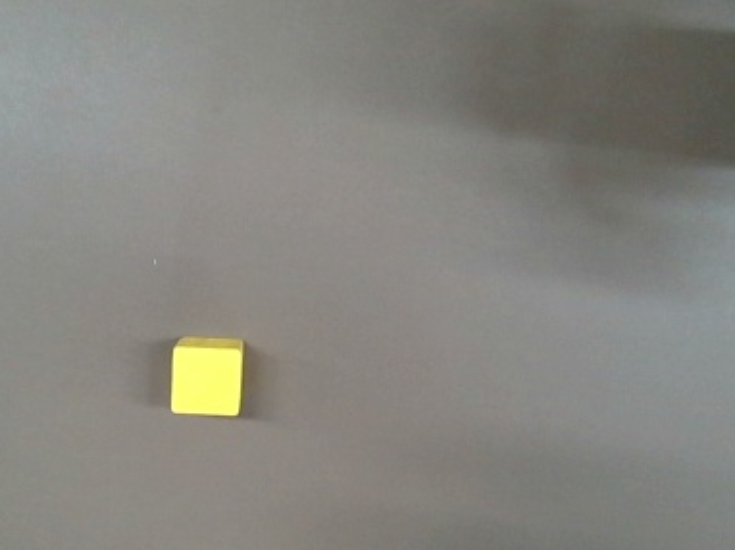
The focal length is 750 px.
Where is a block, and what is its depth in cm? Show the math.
Position in the image: (208, 377)
Opposite edges: (207, 337), (207, 416)
Size in the image = 416 - 337 = 79 px
True size ≈ 5.8 cm
Depth = focal length * true size / size in the image = 750 * 5.8 / 79 = 55.1 cm
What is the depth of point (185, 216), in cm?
57.4
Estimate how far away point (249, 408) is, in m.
0.594
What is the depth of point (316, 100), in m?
0.561
